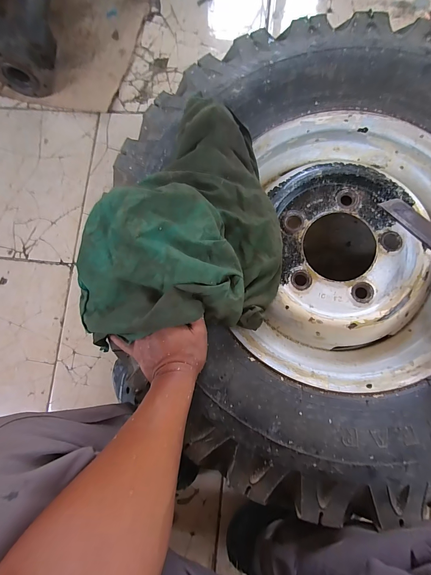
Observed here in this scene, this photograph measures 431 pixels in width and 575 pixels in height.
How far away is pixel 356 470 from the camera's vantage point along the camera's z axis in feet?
1.106

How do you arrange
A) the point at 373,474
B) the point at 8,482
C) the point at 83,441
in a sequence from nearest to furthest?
the point at 8,482, the point at 83,441, the point at 373,474

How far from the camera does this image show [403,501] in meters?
0.339

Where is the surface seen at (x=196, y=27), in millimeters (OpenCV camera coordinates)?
(-49, -680, 691)

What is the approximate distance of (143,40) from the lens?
70.0 cm

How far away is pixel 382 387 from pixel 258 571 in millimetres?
357

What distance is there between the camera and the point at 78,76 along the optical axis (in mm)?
704

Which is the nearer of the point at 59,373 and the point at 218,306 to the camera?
the point at 218,306

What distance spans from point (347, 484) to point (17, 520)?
361 millimetres

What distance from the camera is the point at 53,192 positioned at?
25.76 inches

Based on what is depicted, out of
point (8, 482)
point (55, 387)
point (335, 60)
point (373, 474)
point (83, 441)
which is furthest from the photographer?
point (55, 387)

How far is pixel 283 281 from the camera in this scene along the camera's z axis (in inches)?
17.11

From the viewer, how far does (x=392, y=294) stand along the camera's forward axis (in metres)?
0.413

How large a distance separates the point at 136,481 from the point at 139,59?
35.60 inches

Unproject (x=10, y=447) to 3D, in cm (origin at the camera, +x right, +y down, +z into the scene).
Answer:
(-14.2, 11.1, 18.3)

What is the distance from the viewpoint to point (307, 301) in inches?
16.77

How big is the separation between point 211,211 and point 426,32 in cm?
46.2

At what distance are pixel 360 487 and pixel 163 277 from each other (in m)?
0.370

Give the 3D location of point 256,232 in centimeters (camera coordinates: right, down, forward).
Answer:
(5.9, -8.0, 38.5)

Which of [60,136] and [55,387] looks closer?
[55,387]

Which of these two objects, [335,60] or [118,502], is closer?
[118,502]

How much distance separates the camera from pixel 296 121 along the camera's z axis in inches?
17.33

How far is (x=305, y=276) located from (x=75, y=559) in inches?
15.72
